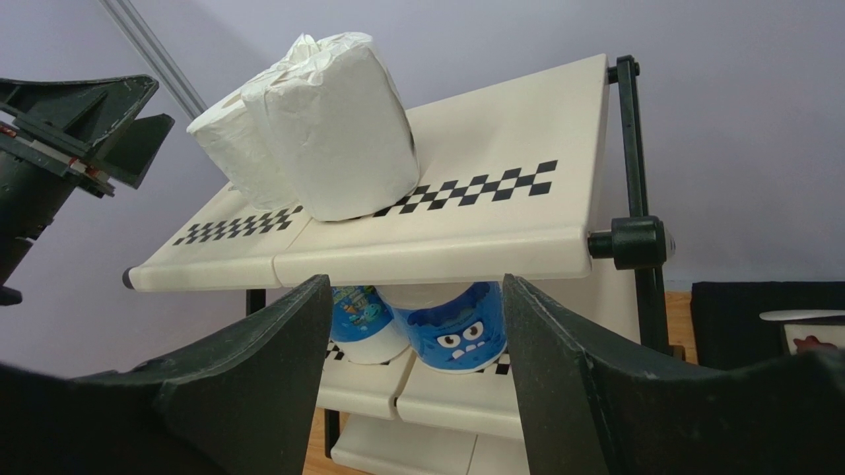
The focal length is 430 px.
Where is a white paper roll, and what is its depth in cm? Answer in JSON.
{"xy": [324, 106], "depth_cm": 27.2}
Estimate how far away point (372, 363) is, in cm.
48.5
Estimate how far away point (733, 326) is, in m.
0.568
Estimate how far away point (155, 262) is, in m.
0.439
